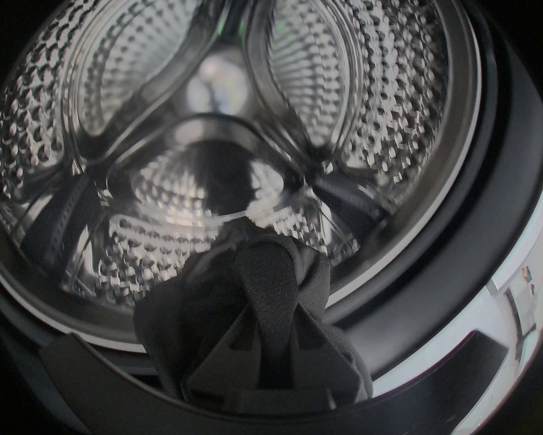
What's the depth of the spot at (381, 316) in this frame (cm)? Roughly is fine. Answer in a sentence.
The estimated depth of the spot at (381, 316) from the camera is 9 centimetres.
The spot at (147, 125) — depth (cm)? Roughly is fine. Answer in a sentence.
Seen from the camera, the spot at (147, 125) lies at a depth of 14 centimetres.
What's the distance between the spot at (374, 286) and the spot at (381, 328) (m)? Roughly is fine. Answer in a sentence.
From the spot at (374, 286) to the spot at (381, 328) it is 0.04 metres.
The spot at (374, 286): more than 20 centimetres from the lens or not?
no
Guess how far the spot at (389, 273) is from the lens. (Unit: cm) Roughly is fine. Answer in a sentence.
Measured from the camera, the spot at (389, 273) is 10 centimetres away.
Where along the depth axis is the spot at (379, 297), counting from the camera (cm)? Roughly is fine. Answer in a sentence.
Relative to the camera, the spot at (379, 297) sits at a depth of 10 centimetres.
